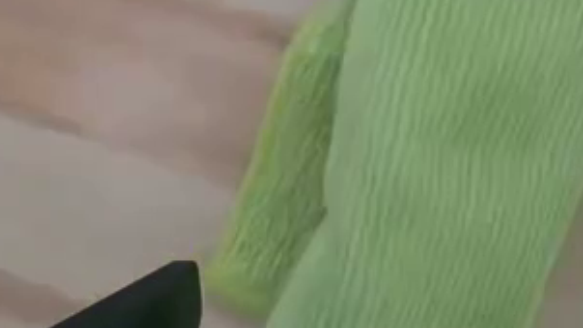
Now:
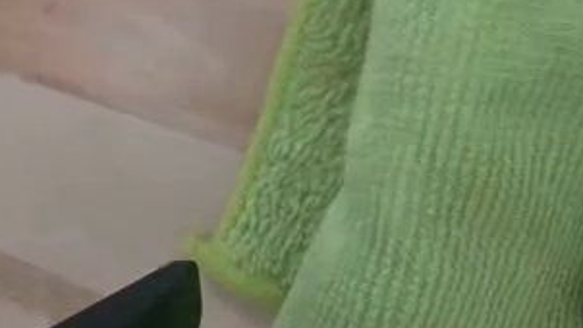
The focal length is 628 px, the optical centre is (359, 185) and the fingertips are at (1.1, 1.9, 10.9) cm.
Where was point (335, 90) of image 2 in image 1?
[313, 136]
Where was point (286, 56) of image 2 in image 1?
[274, 110]
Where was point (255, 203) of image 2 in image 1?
[249, 228]
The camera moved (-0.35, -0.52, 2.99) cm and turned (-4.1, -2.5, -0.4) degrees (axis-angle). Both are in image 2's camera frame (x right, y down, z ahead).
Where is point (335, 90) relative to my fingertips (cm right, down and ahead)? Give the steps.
In image 1: (313, 136)
Lens distortion: small
Without the rotation = (313, 136) rotated by (4.1, 2.5, 0.4) degrees = (341, 90)
Shift in x = 341 - 335 = 6 px, too small to triangulate
Estimated depth: about 12.6 cm
Right of the camera = (x - centre x) * depth / focal length = (335 - 359) * 12.6 / 628 = -0.5 cm
Down from the camera = (y - centre y) * depth / focal length = (90 - 185) * 12.6 / 628 = -1.9 cm
Offset = (right, down, depth) - fingertips = (-0.5, -1.9, 12.6) - (1.1, 1.9, 10.9) = (-1.6, -3.8, 1.7) cm
Would closing now pinch that exact spot? no
